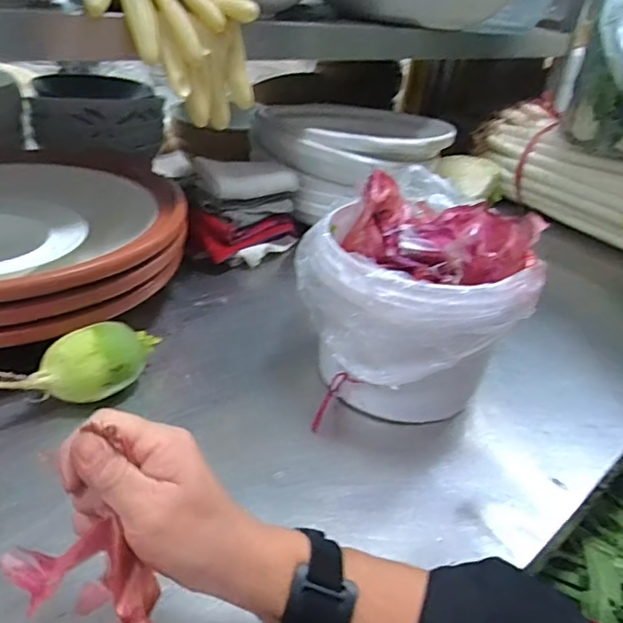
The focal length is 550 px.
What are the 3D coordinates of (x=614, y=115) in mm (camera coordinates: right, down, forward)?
(468, -302, 850)

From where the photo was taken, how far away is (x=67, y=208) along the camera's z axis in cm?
63.2

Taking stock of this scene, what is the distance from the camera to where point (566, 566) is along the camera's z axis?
62.1cm

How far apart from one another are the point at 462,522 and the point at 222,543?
0.251 metres

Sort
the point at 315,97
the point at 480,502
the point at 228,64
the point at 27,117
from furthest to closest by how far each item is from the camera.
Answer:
the point at 315,97 > the point at 27,117 > the point at 228,64 > the point at 480,502

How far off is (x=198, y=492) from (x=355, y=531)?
20.1 cm

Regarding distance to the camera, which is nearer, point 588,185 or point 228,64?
point 228,64

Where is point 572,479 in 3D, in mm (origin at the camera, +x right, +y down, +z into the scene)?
(237, 152, 499)

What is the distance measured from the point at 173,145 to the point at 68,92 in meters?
0.214

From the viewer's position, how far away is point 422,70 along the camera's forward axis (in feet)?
4.511

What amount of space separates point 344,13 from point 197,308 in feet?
1.721

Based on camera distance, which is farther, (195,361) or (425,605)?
(195,361)

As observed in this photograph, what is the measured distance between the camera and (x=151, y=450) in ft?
0.941

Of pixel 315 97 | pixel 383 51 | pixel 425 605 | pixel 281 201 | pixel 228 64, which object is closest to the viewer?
pixel 425 605

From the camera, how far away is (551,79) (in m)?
1.153

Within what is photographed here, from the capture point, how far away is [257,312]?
0.671 m

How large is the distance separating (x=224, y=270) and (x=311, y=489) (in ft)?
1.215

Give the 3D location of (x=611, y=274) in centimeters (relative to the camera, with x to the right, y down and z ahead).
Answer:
(55.7, -6.9, 102.5)

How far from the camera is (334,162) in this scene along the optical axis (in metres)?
0.808

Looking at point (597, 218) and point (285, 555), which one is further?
point (597, 218)

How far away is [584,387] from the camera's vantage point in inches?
25.28

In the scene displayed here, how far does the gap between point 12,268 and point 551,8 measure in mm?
1059

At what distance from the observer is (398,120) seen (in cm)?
93.1
